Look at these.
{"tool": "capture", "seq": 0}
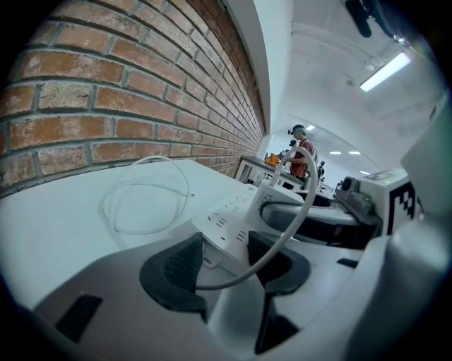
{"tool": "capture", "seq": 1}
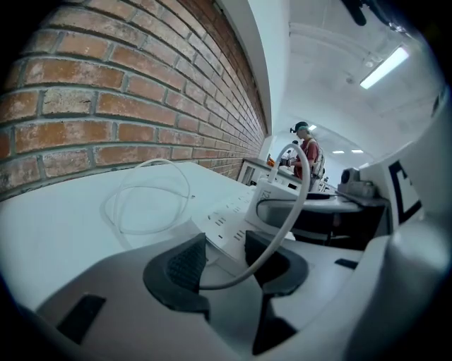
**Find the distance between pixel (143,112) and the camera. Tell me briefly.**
It's about 0.21 m away.

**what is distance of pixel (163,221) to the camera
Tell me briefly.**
It's 0.14 m away.

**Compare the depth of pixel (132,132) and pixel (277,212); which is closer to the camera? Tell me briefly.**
Pixel (277,212) is closer.

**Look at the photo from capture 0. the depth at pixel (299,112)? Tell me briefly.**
Approximately 2.15 m.

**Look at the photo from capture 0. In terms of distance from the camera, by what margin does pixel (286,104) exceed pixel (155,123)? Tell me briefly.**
1.96 m, approximately.

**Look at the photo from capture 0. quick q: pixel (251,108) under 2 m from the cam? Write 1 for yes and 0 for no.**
1

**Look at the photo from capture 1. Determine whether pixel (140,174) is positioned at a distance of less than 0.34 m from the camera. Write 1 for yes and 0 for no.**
1

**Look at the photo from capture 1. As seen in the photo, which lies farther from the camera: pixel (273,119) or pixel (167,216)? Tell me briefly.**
I'd go with pixel (273,119).

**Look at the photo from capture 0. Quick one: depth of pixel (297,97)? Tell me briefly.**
2.03 m, roughly.

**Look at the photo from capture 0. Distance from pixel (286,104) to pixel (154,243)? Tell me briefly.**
About 3.40 m apart.

